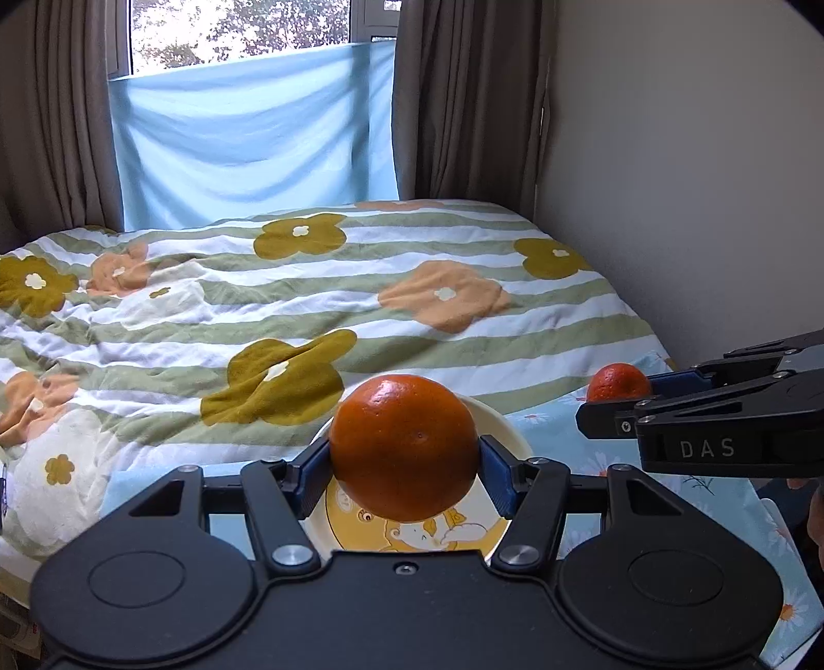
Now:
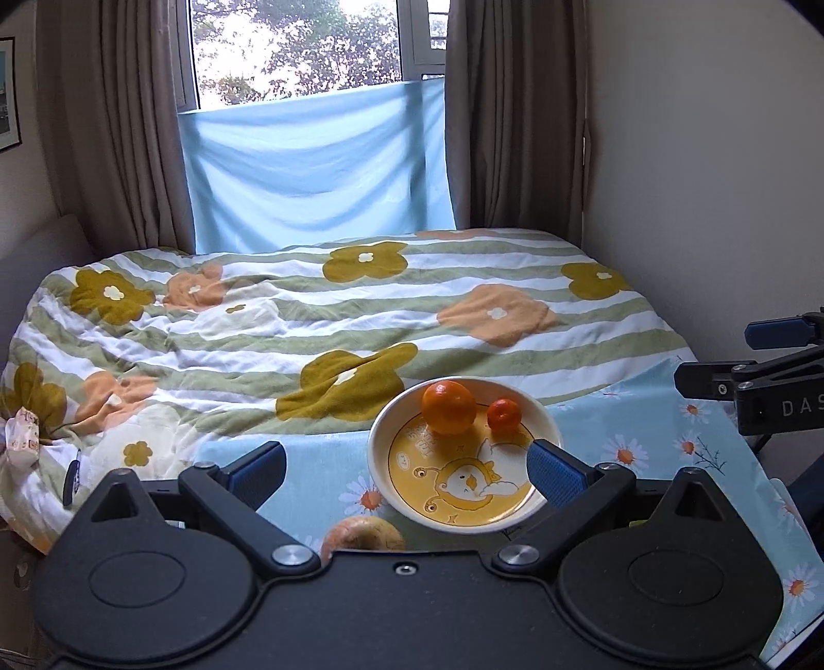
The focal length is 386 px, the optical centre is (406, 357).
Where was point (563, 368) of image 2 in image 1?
[520, 357]
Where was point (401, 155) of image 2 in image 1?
[343, 121]
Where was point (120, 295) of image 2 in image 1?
[42, 283]
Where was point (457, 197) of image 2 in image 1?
[401, 165]
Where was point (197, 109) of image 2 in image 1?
[129, 75]
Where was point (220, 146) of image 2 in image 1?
[151, 114]
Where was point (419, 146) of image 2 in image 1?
[364, 110]
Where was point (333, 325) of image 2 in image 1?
[263, 309]
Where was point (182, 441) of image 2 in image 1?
[104, 452]
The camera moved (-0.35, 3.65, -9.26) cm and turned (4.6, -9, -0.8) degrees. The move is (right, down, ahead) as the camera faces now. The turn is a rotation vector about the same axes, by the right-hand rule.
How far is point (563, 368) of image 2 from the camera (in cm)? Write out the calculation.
Match in image 1: (520, 357)
Lens distortion: too large to triangulate
Depth ≈ 76.4 cm
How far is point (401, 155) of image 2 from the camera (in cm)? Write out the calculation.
Match in image 1: (343, 121)
Lens distortion: too large to triangulate
Depth ≈ 142.3 cm
